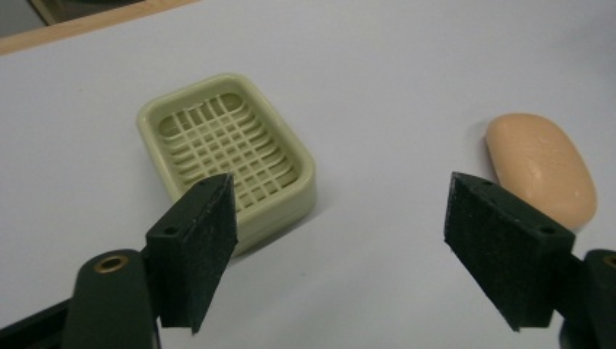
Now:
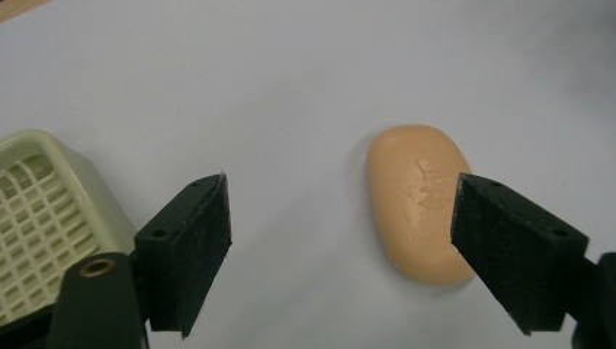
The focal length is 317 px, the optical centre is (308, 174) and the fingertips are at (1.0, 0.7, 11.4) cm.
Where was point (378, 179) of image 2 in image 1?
[502, 145]
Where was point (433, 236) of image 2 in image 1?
[555, 187]
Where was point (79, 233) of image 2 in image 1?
[264, 149]
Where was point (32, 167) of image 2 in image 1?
[224, 102]
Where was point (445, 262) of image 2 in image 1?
[570, 207]
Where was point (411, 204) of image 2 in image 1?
[534, 163]
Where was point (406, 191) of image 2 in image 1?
[528, 154]
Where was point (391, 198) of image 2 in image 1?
[516, 158]
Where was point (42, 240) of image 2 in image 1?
[237, 150]
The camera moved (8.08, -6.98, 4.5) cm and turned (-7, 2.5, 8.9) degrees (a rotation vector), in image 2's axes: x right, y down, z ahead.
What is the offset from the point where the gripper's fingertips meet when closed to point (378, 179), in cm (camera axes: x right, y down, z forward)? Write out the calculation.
Match in image 1: (502, 145)
Lens distortion: small
With the camera's turn undone = (502, 145) rotated by (7, -2.5, -8.9) degrees = (478, 78)
Parallax in y = 78 - 179 = -101 px
Pixels from centre = 78 - 174 = -96 px
Depth = (focal length × move down - pixels from centre × move ahead) / parallax = (317 × (-6.98) - (-96) × 4.5) / (-101) = (-2212.66 - (-432)) / (-101) = -1780.66 / (-101) = 17.6 cm
Right of the camera = (x - centre x) × depth / focal length = (378 - 308) × 17.6 / 317 = 3.9 cm
Down from the camera = (y - centre y) × depth / focal length = (179 - 174) × 17.6 / 317 = 0.3 cm
Offset = (right, down, depth) - fingertips = (3.9, 0.3, 17.6) - (1.0, 0.7, 11.4) = (2.9, -0.4, 6.2) cm
Between the fingers? no
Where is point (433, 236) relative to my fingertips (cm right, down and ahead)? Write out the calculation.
Match in image 1: (555, 187)
Lens distortion: small
With the camera's turn undone = (555, 187) rotated by (7, -2.5, -8.9) degrees = (532, 112)
Parallax in y = 112 - 236 = -124 px
Pixels from centre = 112 - 174 = -62 px
Depth = (focal length × move down - pixels from centre × move ahead) / parallax = (317 × (-6.98) - (-62) × 4.5) / (-124) = (-2212.66 - (-279)) / (-124) = -1933.66 / (-124) = 15.6 cm
Right of the camera = (x - centre x) × depth / focal length = (433 - 308) × 15.6 / 317 = 6.2 cm
Down from the camera = (y - centre y) × depth / focal length = (236 - 174) × 15.6 / 317 = 3.1 cm
Offset = (right, down, depth) - fingertips = (6.2, 3.1, 15.6) - (1.0, 0.7, 11.4) = (5.2, 2.4, 4.2) cm
Between the fingers? no
